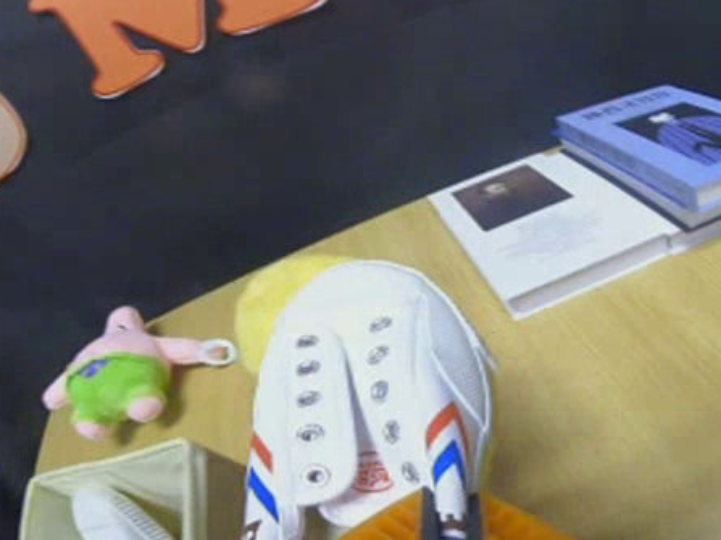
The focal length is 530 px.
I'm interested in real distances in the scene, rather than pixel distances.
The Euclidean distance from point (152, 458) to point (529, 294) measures 33.3 centimeters.
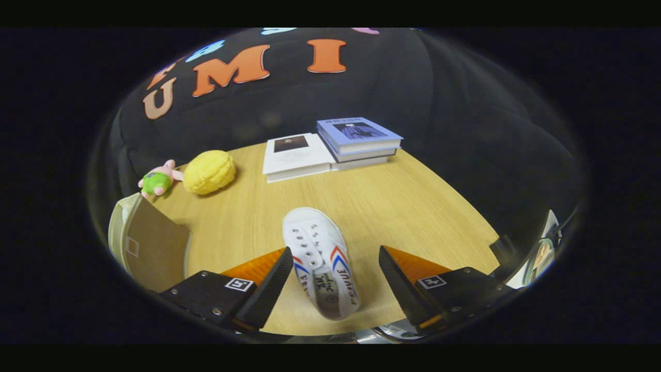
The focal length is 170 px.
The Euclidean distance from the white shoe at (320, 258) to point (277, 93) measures 72.3 centimeters.
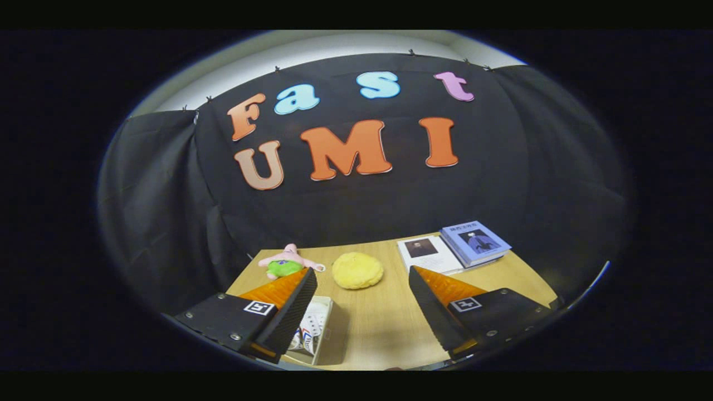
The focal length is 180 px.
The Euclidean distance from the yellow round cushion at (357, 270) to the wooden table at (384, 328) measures 21.0 centimeters.
